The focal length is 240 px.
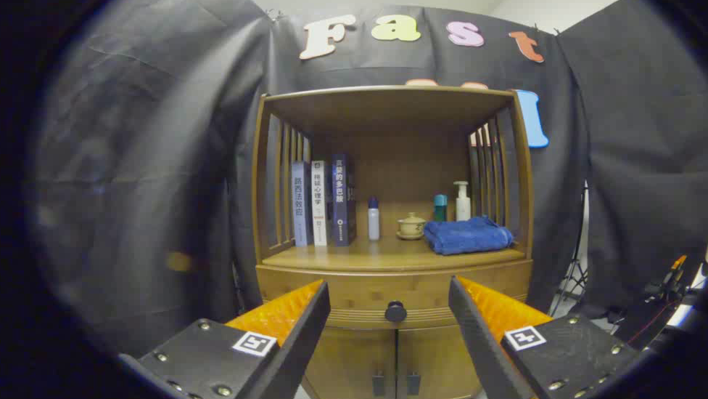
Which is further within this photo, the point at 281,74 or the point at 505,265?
the point at 281,74

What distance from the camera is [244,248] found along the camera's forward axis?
792 mm

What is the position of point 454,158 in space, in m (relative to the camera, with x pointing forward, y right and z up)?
(0.707, 0.321, 0.154)

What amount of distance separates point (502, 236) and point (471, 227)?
0.086 meters

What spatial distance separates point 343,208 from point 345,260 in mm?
174

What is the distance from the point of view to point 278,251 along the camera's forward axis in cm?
49.9

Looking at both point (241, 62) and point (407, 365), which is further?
point (241, 62)

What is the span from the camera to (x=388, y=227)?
729mm

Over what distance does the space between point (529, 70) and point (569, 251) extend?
1.090 meters

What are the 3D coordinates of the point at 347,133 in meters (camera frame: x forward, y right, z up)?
(0.704, -0.026, 0.231)

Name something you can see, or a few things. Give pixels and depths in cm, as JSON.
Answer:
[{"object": "lidded cup", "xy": [411, 225], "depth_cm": 61.5}, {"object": "small white bottle", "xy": [373, 218], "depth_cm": 64.0}, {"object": "drawer", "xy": [355, 293], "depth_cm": 38.4}, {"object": "folded blue towel", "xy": [468, 235], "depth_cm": 43.0}, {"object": "wooden cabinet", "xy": [391, 357], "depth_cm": 37.8}, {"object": "single small dark round knob", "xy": [395, 312], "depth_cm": 35.8}]

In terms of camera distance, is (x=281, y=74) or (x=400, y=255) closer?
(x=400, y=255)

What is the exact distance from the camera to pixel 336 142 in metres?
0.757

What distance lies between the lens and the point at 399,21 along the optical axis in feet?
2.818

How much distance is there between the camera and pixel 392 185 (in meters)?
0.732

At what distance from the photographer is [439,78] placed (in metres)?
0.818

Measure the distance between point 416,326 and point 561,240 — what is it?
925mm

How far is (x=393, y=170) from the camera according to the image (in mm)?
732
